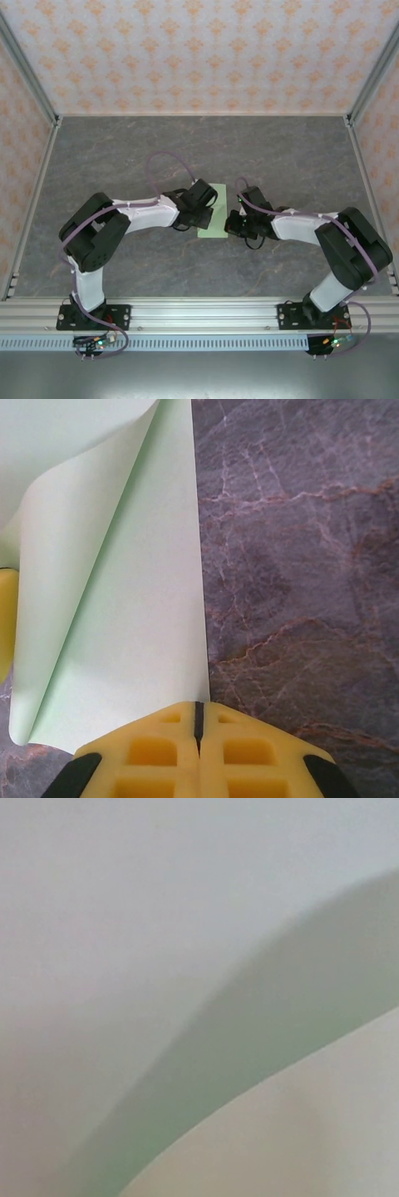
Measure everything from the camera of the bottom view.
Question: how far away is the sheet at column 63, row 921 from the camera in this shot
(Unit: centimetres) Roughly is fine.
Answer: Its depth is about 10 centimetres.

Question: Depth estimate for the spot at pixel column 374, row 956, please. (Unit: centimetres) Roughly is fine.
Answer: 11 centimetres.

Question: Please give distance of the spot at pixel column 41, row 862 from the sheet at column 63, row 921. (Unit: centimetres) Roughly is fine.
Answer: Roughly 1 centimetre.

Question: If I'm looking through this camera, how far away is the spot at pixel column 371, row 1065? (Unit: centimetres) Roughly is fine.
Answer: Around 10 centimetres.

